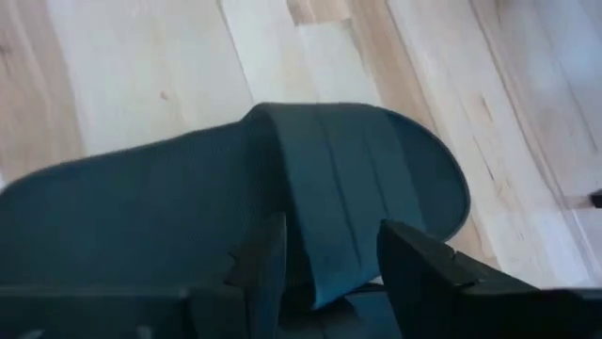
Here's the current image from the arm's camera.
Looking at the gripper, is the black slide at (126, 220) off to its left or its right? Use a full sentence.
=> Horizontally, the black slide at (126, 220) is offset from the gripper to the left.
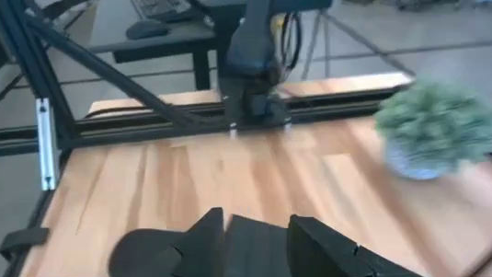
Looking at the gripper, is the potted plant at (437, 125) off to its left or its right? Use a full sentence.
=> Horizontally, the potted plant at (437, 125) is offset from the gripper to the right.
